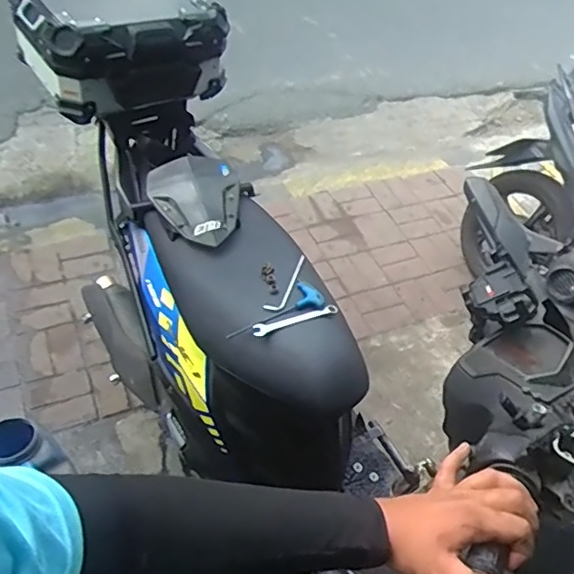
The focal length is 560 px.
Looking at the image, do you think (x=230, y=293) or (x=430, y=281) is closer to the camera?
(x=230, y=293)

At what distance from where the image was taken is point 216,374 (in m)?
1.16

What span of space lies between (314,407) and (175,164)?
1.996 ft

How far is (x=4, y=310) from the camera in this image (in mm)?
2047

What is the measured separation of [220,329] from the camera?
3.627ft

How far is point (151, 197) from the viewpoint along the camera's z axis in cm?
121.8

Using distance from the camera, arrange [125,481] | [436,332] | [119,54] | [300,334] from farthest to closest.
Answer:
[436,332], [119,54], [300,334], [125,481]

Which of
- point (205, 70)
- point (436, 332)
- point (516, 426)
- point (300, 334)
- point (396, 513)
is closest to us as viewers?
point (396, 513)

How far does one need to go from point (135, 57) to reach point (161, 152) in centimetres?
22.4

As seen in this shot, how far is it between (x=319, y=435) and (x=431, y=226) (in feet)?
5.47

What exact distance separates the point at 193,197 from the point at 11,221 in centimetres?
168.7

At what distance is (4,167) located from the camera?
259.9 cm

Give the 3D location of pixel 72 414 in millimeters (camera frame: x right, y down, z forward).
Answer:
(-710, 422, 1855)

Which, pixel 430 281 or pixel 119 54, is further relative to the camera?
pixel 430 281

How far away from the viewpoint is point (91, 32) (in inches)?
45.76

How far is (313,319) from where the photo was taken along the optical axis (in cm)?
110.1

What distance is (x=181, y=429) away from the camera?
1309 mm

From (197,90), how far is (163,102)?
0.297 ft

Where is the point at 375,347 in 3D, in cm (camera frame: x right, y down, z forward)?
(33.3, 22.7, 210.9)

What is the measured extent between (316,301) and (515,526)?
68.4 centimetres

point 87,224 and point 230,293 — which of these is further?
point 87,224

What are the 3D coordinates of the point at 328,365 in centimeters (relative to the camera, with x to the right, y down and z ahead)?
(8.1, 15.4, 110.0)

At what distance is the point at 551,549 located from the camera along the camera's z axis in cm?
70.2
